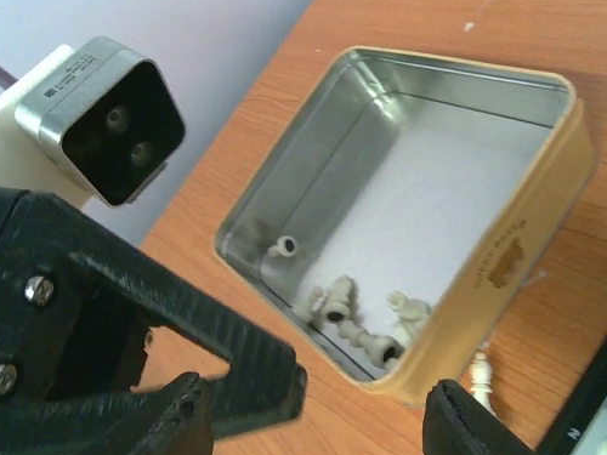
Depth of the spot at [376, 29] minus depth of the spot at [4, 252]? Tell me briefly.
Something like 31.9 cm.

Depth estimate for the spot at [437, 340], please. Tell me briefly.
Maybe 22.8 cm.

If I'm looking through this camera, how far away is the spot at [427, 172]? Answer in a sentence.
The spot at [427, 172] sits about 32.0 cm away.

Give me the direct distance from the spot at [4, 252] to the spot at [427, 172]. Tell me briefly.
Roughly 26.2 cm.

I want the depth gap: how far behind the spot at [361, 64] is the spot at [250, 40]? Tell me briefly.
21.8 cm behind.

